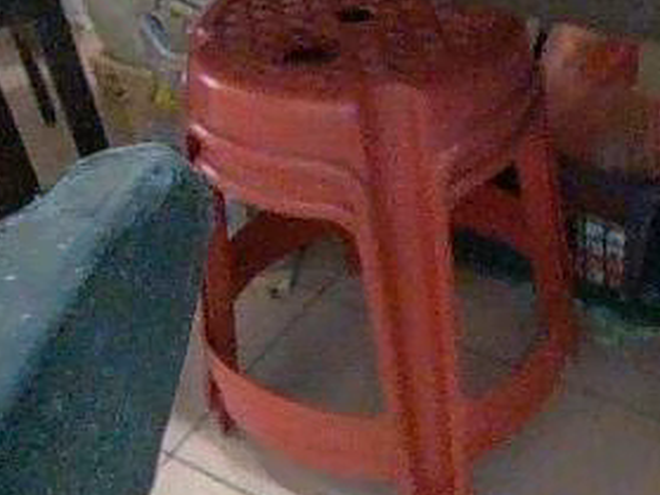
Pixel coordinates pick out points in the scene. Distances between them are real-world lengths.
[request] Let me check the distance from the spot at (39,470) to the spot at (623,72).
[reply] 102.9 centimeters
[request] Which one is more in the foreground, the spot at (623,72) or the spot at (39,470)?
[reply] the spot at (39,470)
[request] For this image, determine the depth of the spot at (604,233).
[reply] 111.7 centimeters
